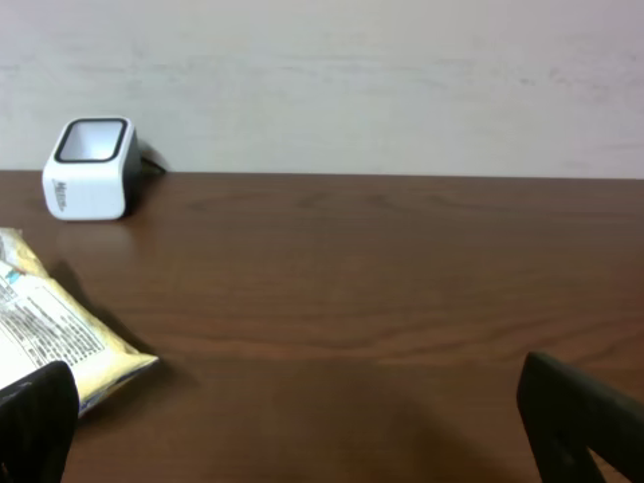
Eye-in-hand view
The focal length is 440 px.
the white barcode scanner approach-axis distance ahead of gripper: 38cm
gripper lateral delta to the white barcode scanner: Left: 21cm
